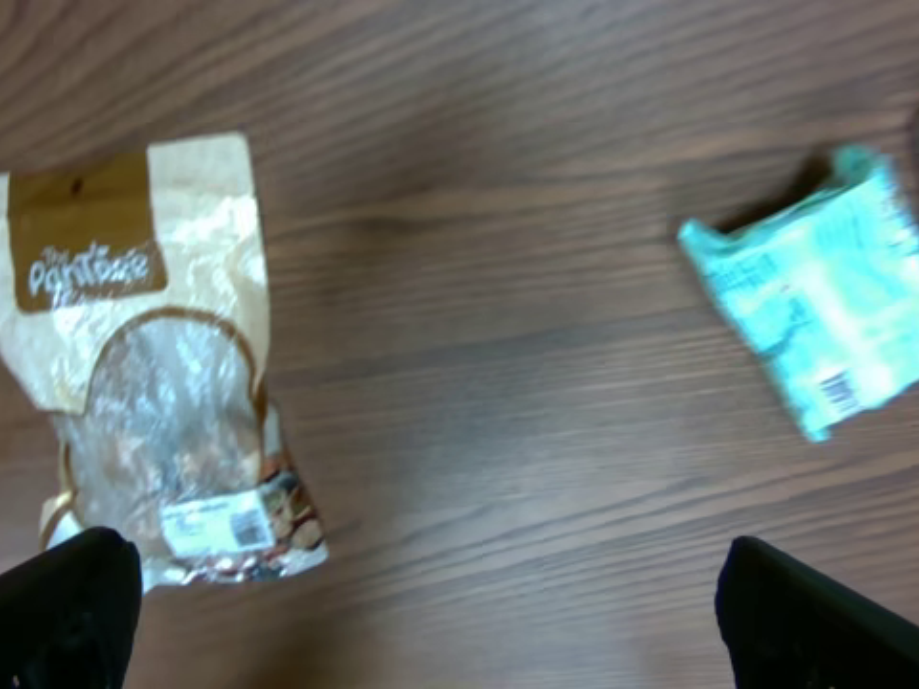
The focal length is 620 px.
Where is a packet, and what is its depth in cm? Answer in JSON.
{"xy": [108, 251], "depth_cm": 27.3}
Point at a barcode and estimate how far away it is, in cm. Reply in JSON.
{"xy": [835, 385], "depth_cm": 26.3}
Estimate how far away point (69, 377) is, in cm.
28.6
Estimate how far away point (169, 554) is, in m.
0.316
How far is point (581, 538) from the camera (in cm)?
33.0
